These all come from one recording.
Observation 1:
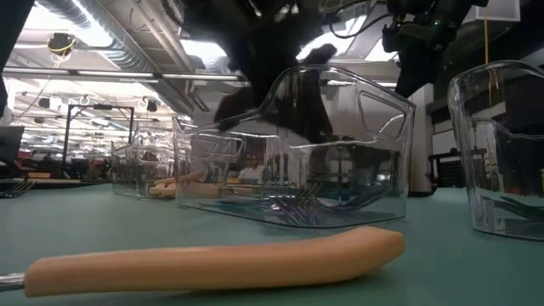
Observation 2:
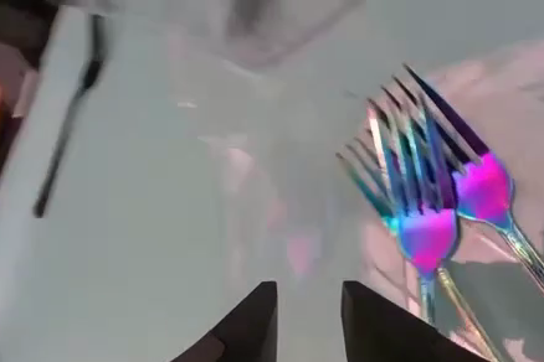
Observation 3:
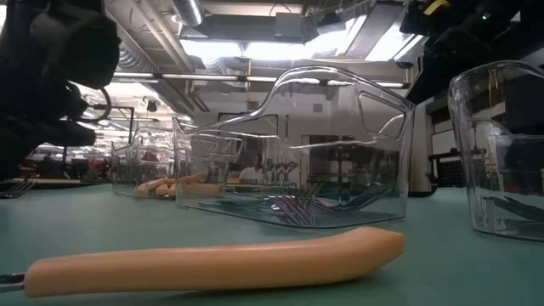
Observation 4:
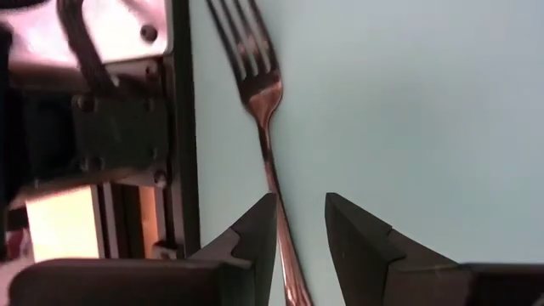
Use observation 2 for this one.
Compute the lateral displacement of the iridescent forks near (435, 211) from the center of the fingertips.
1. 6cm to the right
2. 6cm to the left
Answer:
1.
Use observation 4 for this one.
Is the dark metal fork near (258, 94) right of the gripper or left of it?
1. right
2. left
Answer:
2.
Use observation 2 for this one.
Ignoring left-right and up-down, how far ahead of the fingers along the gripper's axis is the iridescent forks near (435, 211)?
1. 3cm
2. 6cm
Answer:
2.
